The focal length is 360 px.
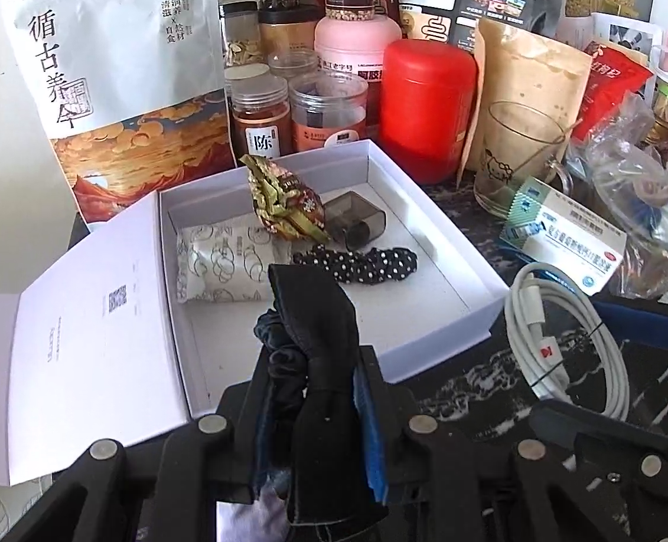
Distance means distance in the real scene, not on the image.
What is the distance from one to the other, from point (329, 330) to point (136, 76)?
27.8 cm

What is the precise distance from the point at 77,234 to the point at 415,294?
0.393 metres

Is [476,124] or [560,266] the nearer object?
[560,266]

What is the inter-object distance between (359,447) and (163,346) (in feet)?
0.530

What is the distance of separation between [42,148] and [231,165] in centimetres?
34.7

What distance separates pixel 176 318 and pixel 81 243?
17.4 centimetres

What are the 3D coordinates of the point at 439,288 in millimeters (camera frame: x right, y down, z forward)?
(92, 16, 308)

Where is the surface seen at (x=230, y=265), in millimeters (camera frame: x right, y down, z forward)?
(-79, -4, 269)

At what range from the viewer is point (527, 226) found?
30.8 cm

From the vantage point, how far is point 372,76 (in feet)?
1.236

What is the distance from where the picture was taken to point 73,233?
14.36 inches

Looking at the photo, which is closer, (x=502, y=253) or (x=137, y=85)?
(x=137, y=85)

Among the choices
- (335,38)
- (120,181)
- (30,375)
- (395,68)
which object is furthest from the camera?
(335,38)

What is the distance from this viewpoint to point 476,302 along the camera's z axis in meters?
0.279

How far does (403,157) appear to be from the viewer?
1.276 ft

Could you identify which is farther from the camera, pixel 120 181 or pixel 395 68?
pixel 395 68

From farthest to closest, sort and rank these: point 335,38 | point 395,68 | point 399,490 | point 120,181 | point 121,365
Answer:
1. point 335,38
2. point 395,68
3. point 120,181
4. point 121,365
5. point 399,490

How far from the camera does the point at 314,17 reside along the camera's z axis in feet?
1.245

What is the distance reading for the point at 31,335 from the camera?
0.845 feet

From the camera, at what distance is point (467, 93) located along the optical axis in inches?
12.89

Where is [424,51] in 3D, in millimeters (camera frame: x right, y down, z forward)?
(96, -225, 317)

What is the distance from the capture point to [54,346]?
0.776ft

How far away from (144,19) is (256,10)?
19.2cm
